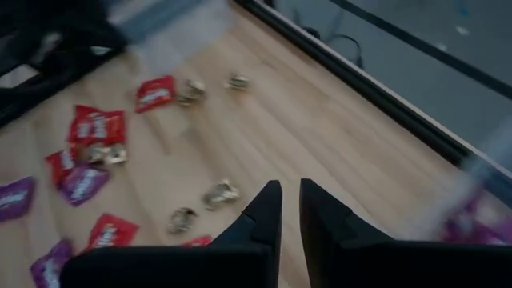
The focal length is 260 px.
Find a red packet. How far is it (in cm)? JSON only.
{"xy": [155, 93], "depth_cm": 50.8}
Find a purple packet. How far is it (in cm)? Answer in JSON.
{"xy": [17, 192], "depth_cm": 45.7}
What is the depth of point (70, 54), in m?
0.560
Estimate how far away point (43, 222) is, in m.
0.430
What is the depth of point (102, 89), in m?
0.559
